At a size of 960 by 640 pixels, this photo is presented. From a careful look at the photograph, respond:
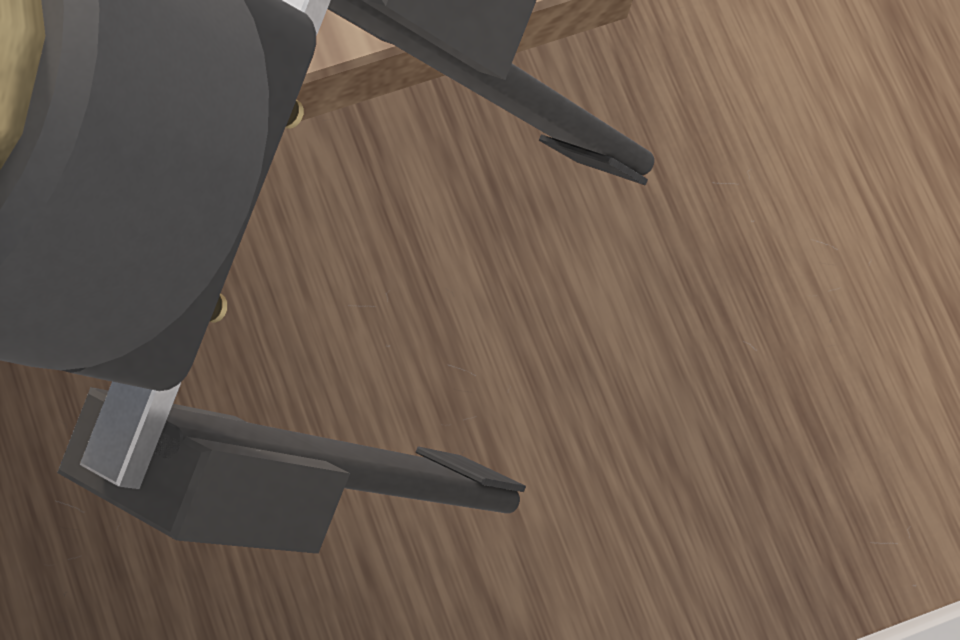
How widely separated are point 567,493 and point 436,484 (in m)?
0.885

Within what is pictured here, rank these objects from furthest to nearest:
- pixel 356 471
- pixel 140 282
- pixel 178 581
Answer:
pixel 178 581 → pixel 356 471 → pixel 140 282

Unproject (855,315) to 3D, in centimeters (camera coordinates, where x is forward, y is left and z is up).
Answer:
(128.1, -28.8, 0.3)

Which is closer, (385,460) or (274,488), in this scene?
(274,488)

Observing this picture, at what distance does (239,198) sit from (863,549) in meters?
1.061

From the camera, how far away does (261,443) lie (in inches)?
11.75

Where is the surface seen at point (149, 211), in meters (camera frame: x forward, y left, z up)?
(0.219, 0.043, 0.014)

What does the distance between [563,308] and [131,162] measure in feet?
3.473

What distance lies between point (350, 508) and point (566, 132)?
887mm

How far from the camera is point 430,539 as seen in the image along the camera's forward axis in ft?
3.964

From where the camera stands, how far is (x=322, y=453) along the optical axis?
0.316m

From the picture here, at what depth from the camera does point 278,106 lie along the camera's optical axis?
0.868ft

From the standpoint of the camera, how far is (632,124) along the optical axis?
1.314 m

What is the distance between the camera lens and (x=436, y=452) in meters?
0.375

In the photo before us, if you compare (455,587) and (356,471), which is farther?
(455,587)

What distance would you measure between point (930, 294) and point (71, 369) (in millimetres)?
1115

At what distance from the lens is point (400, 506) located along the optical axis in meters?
1.214

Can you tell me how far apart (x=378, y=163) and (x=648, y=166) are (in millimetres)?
926

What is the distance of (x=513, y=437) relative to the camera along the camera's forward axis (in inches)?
48.60

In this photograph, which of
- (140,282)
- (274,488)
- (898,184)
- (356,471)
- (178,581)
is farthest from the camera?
(898,184)

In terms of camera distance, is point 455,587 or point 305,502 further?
point 455,587

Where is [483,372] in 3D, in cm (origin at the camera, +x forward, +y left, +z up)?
(124.7, -0.3, -3.9)

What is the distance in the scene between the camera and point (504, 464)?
4.029ft
